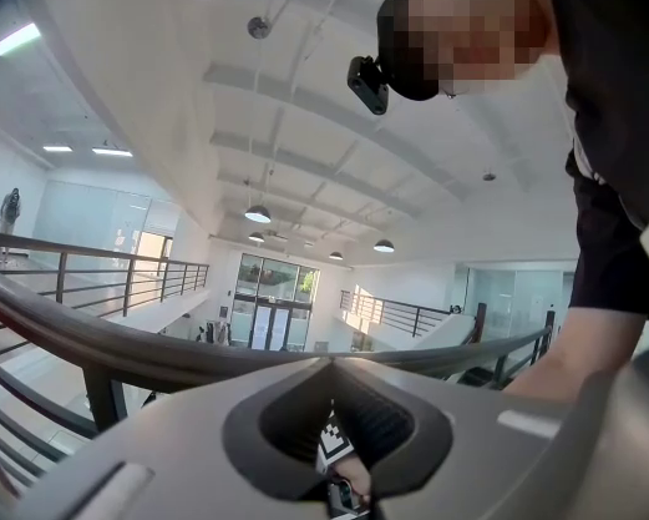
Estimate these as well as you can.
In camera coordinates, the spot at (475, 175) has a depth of 293.5 cm.
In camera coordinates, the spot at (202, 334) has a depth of 607.2 cm.
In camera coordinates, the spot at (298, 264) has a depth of 712.9 cm.
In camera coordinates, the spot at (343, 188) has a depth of 463.4 cm.
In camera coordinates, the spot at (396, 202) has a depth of 464.6 cm.
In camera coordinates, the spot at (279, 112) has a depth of 268.0 cm.
